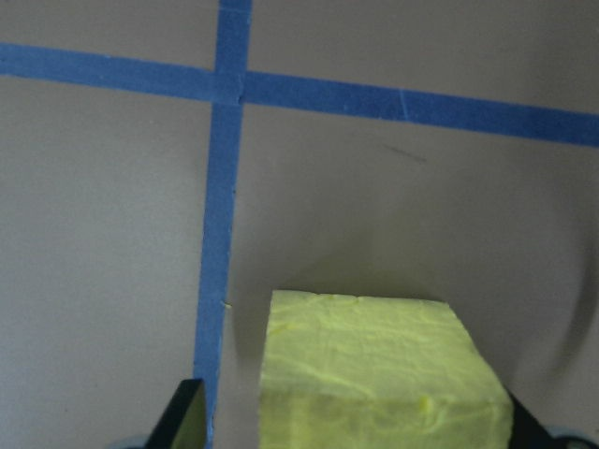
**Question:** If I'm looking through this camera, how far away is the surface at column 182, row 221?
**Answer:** 15.1 centimeters.

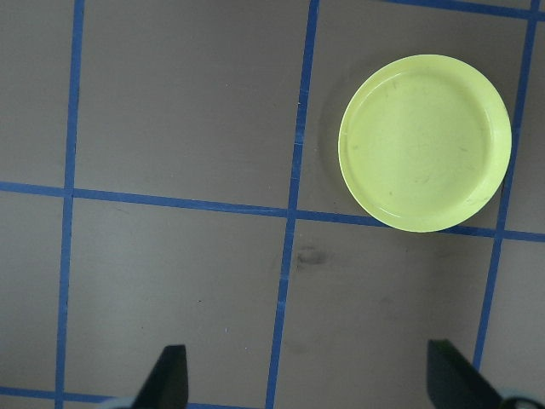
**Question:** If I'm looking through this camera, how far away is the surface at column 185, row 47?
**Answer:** 41.3 centimeters.

